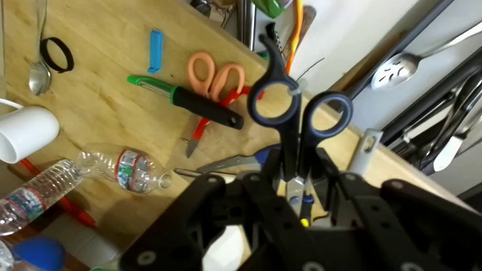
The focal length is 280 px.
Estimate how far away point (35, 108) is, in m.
0.552
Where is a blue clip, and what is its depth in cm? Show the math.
Pixel: (156, 34)
Edge pixels: (153, 74), (157, 29)
Size in the image = sqrt((157 - 153)^2 + (74 - 29)^2) = 45 px
True size: about 6.4 cm
Distance = focal length * true size / size in the image = 280 * 6.4 / 45 = 39.8 cm
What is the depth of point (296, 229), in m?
0.086
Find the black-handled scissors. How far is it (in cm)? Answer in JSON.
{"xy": [285, 122], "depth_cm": 15.3}
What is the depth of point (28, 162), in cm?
69.7
